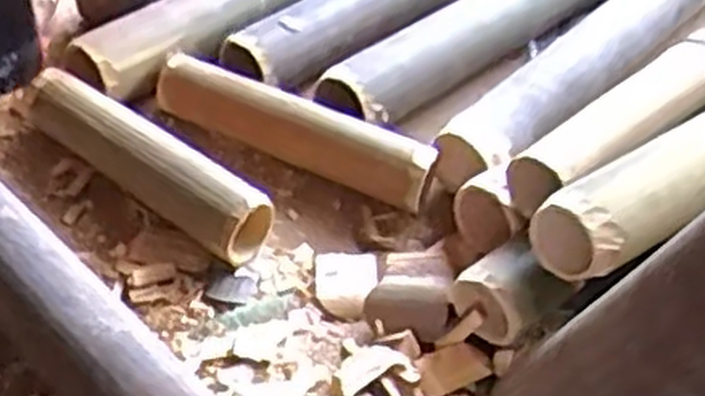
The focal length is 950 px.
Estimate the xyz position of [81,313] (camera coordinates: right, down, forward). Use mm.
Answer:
(-158, 67, 544)

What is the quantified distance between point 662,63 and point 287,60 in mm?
295

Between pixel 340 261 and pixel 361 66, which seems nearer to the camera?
pixel 340 261

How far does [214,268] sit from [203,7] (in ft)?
0.830

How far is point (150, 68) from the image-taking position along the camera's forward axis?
2.533 feet

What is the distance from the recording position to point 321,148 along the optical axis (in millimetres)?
721

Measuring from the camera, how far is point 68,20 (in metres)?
0.853

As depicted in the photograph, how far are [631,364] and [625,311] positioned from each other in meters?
0.025

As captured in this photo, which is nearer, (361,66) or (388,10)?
(361,66)

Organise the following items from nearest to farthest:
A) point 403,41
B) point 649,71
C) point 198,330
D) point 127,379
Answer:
point 127,379 → point 198,330 → point 649,71 → point 403,41

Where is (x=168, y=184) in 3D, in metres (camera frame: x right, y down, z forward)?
(-0.130, -0.010, 0.663)

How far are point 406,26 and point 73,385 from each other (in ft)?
1.459

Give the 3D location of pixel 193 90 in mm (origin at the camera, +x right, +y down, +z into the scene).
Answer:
(-126, -85, 750)

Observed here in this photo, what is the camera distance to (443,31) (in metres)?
0.834

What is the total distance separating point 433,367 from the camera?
0.604 meters

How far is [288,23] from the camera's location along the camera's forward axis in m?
0.787

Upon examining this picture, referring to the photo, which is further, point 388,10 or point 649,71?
point 388,10

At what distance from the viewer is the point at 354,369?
0.607 metres

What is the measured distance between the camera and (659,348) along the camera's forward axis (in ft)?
1.388

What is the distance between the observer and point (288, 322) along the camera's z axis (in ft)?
2.090

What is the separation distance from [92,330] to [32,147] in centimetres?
26.0

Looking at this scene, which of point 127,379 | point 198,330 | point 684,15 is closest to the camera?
point 127,379

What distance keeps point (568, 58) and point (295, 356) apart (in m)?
0.372
